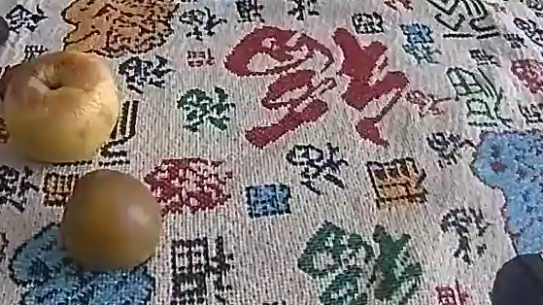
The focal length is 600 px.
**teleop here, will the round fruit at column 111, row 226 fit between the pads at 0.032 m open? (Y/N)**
N.

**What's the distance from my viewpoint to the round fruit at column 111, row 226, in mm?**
261 mm.

